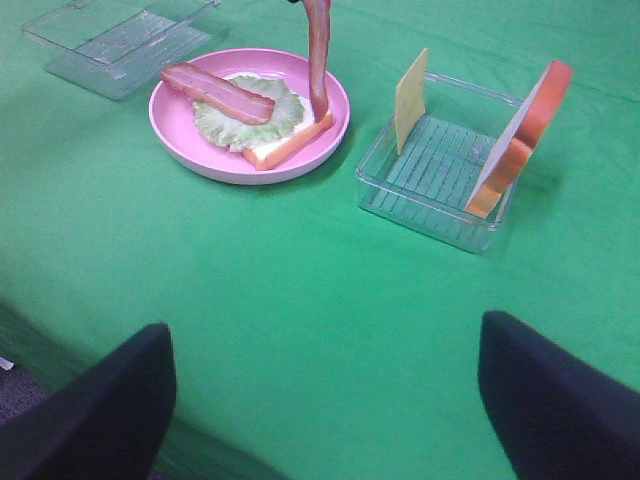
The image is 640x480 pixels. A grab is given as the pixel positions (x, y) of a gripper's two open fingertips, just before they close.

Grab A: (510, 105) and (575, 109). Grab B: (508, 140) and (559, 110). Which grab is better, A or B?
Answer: A

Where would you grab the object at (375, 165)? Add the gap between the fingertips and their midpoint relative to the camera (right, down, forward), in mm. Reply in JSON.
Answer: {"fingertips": [[514, 107], [565, 123]], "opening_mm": 42, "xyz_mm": [184, -89, 422]}

